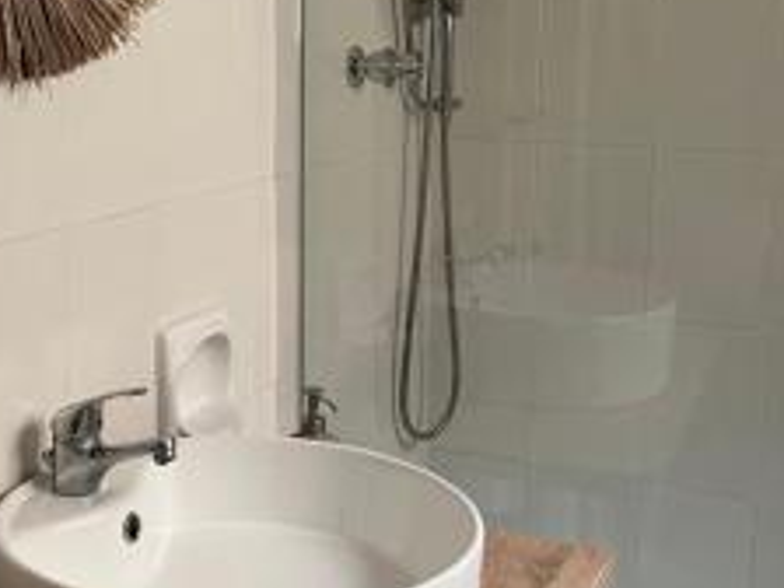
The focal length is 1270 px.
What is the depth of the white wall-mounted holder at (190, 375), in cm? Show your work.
Edges: (193, 314), (198, 436)
Real size ≈ 15.6 cm
Size in pixels = √((198 − 193)² + (436 − 314)²) = 122 px
Depth = focal length × real size / size in pixels = 1270 × 15.6 / 122 = 162.4 cm
